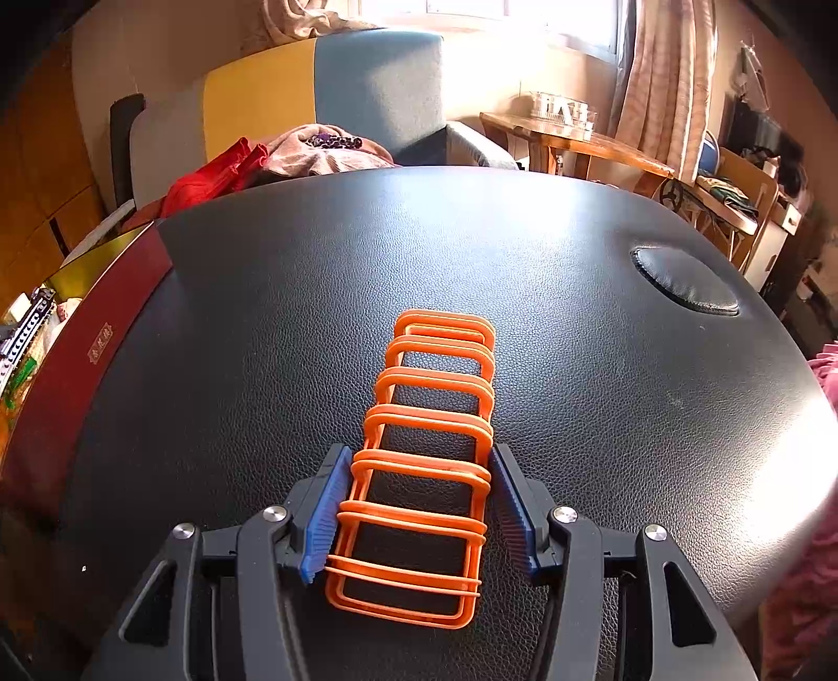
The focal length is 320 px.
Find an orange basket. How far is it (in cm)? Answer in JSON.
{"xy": [429, 332], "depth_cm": 14.7}
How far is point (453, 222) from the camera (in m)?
0.274
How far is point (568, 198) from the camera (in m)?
0.340
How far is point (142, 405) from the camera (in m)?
0.146
